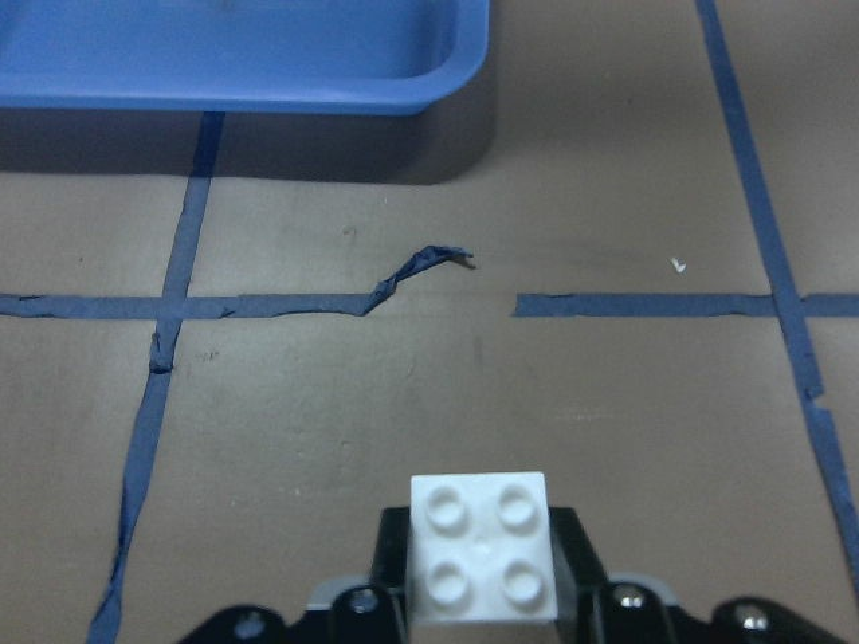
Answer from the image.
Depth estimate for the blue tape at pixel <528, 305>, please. Approx. 265mm
